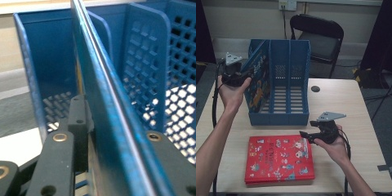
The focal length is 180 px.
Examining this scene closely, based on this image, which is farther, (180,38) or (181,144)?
(181,144)

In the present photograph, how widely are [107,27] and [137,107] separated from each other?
168mm

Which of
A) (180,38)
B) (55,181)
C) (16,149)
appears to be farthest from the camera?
(16,149)

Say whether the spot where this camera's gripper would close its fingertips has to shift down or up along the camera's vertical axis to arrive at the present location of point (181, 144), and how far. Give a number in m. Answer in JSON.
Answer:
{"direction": "down", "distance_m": 0.085}

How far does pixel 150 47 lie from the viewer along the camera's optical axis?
0.25 meters

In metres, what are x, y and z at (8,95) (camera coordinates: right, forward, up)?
(-0.805, 1.516, 0.026)

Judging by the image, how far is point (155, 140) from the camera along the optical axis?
0.07m

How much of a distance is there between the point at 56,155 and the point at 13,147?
35.8 cm

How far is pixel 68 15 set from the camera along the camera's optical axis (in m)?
0.23

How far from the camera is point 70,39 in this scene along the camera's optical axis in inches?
9.71

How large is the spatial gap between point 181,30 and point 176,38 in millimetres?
16

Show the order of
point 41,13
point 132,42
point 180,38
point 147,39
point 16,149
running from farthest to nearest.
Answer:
point 16,149
point 180,38
point 132,42
point 147,39
point 41,13

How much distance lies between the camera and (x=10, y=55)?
129.7cm

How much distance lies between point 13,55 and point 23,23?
49.54 inches

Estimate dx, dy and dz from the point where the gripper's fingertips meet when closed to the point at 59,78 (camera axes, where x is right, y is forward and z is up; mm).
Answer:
(-59, 161, 38)

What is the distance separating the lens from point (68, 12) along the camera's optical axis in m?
0.23

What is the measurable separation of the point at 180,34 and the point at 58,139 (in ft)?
1.04

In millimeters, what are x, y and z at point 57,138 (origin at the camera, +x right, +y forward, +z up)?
(-17, 72, -17)

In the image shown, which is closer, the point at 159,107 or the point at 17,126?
the point at 159,107

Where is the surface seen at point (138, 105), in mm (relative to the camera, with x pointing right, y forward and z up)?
(68, 310, -13)

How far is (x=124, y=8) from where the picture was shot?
0.27m

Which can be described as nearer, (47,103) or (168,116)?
(47,103)

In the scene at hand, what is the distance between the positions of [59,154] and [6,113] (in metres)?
1.46

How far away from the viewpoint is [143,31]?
25.6cm

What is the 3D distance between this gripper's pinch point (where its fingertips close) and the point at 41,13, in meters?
0.17

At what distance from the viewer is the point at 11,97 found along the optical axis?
149.3 centimetres

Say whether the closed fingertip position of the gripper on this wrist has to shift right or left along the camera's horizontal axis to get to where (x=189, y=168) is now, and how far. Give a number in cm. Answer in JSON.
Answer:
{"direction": "right", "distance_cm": 3.0}
